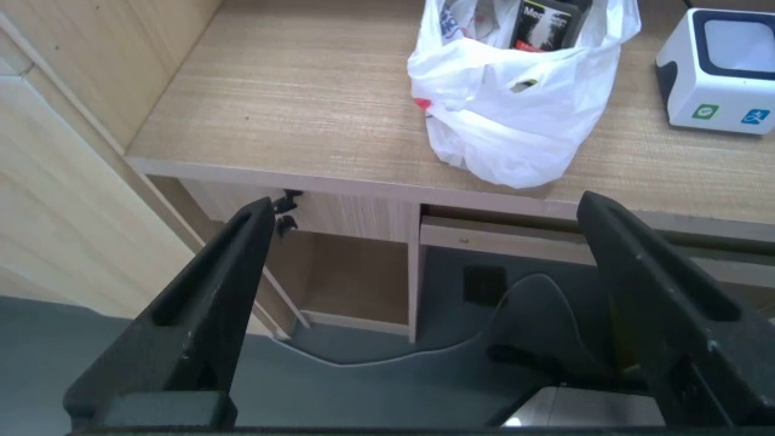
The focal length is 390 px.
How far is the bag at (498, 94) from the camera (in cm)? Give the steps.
Real size ≈ 16.3 cm
Endpoints: (412, 94), (609, 94)
Size in pixels = 609 - 412 = 197 px
Depth = focal length * real size / size in pixels = 390 * 16.3 / 197 = 32.3 cm
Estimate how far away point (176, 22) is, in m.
0.45
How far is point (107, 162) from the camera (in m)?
0.38
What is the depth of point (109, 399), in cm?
6.5
